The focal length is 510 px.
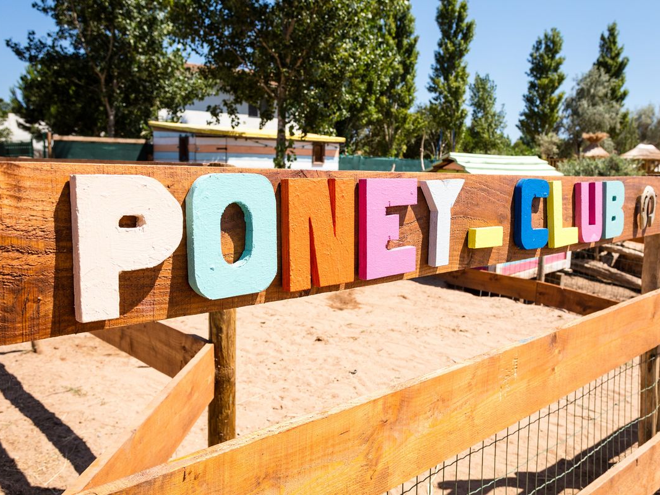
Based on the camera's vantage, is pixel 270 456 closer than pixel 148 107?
Yes

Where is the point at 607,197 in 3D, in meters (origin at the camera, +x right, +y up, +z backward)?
(1.38, 0.25, -2.51)

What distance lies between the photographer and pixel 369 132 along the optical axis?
3195 cm

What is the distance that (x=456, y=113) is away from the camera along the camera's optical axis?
3097cm

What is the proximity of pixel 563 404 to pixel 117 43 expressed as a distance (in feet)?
74.2

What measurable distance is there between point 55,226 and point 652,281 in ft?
11.4

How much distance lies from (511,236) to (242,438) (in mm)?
1458

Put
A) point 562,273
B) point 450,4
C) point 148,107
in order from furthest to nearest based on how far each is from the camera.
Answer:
point 450,4, point 148,107, point 562,273

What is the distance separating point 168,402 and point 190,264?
113cm

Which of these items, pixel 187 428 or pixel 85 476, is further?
pixel 187 428

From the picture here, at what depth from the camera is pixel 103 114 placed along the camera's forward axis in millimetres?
23625

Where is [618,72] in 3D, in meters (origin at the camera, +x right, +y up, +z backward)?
(22.17, 13.40, -38.77)

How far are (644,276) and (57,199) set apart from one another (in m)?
3.48

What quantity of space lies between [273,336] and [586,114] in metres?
38.1

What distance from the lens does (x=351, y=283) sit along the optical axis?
5.23 ft

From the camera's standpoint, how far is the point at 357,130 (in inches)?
1247

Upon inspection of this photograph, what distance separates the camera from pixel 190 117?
27099 millimetres

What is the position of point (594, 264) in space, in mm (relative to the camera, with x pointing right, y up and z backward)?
(5329, -342, -10182)

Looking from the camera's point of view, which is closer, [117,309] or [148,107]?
[117,309]

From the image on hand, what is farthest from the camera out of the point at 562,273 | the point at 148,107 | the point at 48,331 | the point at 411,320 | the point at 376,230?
the point at 148,107

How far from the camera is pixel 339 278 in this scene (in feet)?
4.96

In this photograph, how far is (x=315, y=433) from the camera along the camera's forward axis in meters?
1.19

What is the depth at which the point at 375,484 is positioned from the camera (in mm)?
1330
